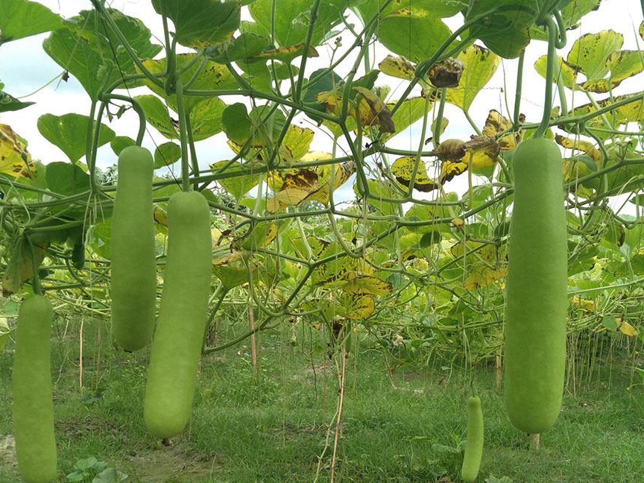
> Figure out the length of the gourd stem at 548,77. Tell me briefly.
It's about 0.15 m long.
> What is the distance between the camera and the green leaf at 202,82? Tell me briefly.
Close to 1.34 m.
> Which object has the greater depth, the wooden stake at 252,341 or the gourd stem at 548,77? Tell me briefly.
The wooden stake lies farther out.
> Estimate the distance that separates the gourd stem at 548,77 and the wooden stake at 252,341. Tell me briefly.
Roughly 3.19 m in a straight line.
